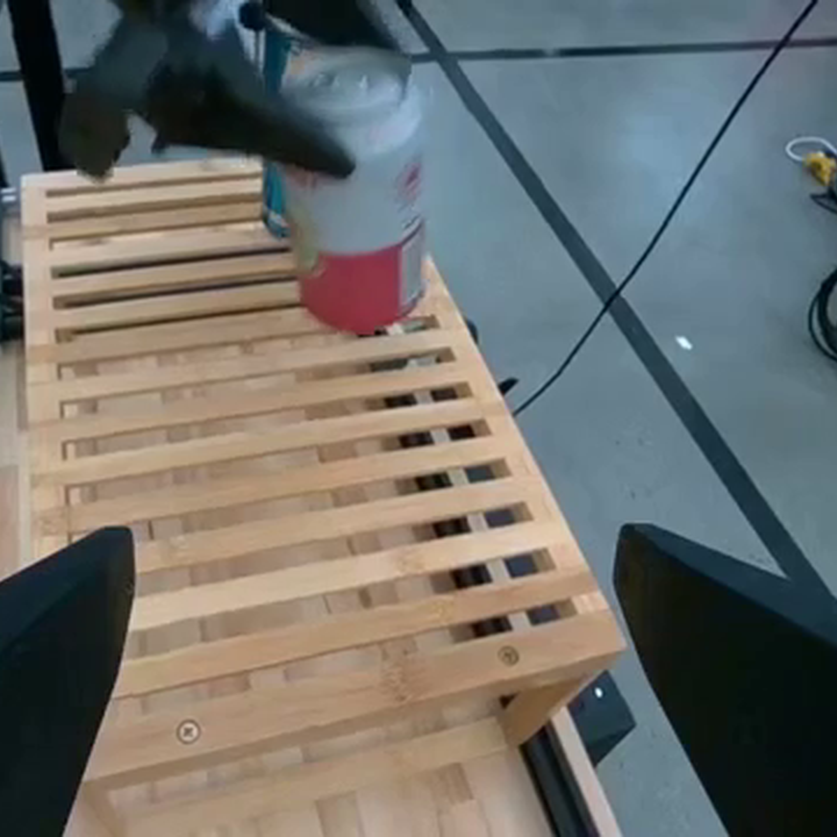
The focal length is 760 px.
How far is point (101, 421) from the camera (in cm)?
38.8
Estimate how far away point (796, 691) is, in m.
0.07
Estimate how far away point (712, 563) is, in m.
0.09
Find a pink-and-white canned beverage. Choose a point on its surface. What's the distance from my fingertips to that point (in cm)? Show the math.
Where the fingertips would meet: pixel (385, 549), depth ≈ 10.9 cm
Pink-and-white canned beverage: pixel (356, 212), depth ≈ 33.0 cm
Forward = object depth - fingertip depth = 33.0 - 10.9 = 22.1 cm
Right of the fingertips ≈ 0.9 cm
Down from the fingertips ≈ -10.9 cm
Total distance = √(forward² + right² + down²) = √(22.1² + 0.9² + (-10.9)²) = 24.7 cm
